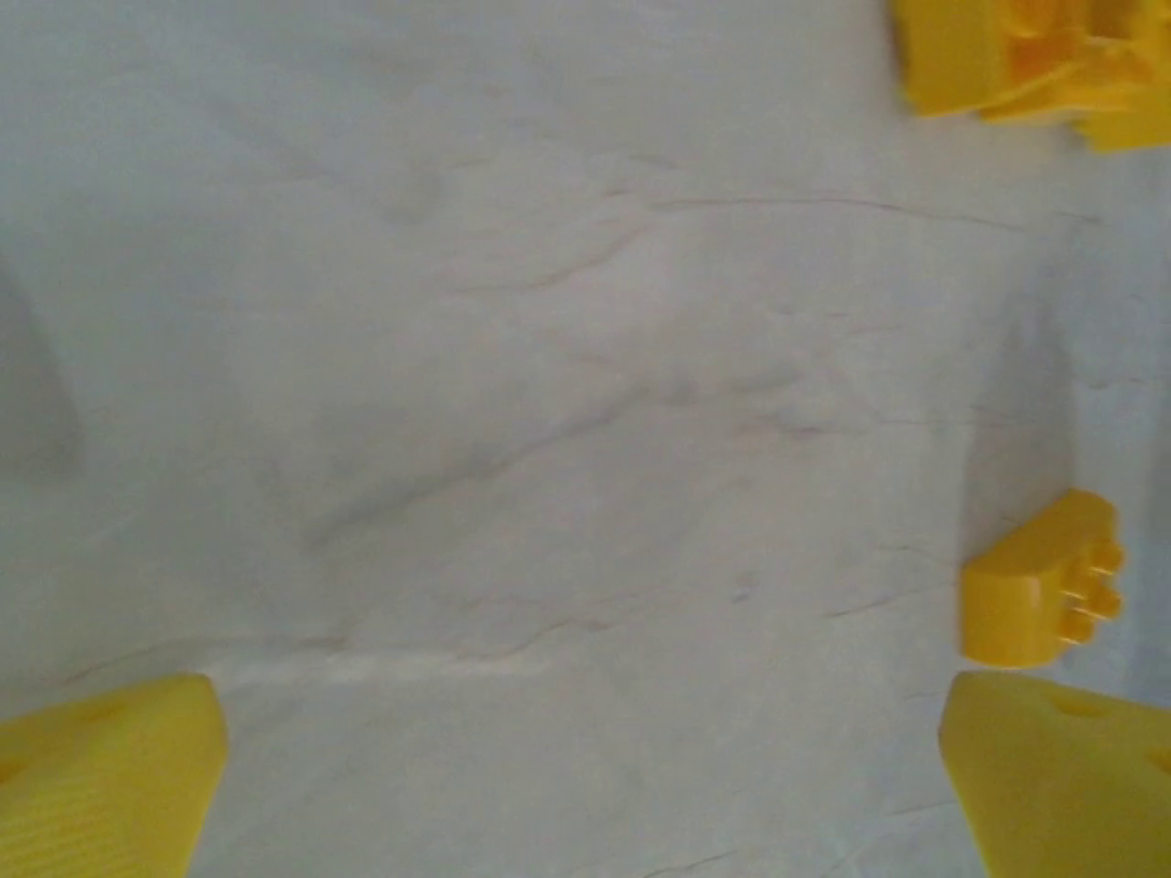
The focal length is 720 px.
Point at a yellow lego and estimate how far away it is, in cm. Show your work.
Location: (1034, 595)
Edges: (961, 648), (1115, 540)
Size in pixels = sqrt((1115 - 961)**2 + (648 - 540)**2) = 188 px
Actual size ~ 5.5 cm
Depth = focal length * actual size / size in pixels = 720 * 5.5 / 188 = 21.1 cm
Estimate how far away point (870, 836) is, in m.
0.209
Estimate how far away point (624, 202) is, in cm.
12.8
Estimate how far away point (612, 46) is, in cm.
12.1
